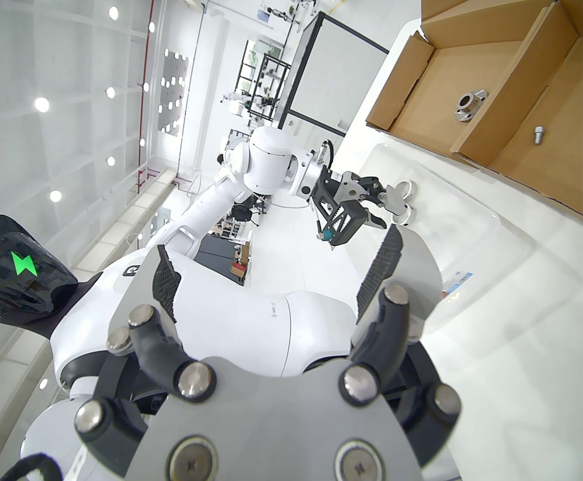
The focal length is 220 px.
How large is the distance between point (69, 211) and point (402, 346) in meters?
6.710

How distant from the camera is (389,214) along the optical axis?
48.5 centimetres

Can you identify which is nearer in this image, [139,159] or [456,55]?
[456,55]

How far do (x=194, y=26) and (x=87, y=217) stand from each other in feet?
18.200

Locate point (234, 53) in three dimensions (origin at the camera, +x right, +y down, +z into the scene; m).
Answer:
(-1.131, -4.700, 5.617)

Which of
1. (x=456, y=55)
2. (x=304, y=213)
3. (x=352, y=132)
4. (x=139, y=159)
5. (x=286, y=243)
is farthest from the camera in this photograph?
(x=139, y=159)

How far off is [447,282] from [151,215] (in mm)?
7415

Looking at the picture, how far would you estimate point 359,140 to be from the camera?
27.73 inches

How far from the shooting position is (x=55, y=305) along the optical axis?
1.369 ft

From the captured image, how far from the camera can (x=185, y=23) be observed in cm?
534.0

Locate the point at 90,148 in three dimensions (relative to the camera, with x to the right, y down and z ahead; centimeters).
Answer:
(-426.4, -191.9, 489.2)

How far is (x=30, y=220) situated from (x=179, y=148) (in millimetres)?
4023

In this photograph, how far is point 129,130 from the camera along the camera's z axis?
19.418 ft

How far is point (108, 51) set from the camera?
452.1 centimetres

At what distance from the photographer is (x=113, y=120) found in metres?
5.267

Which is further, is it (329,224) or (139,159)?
(139,159)

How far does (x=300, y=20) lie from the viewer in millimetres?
5081

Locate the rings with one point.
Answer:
(410, 189)
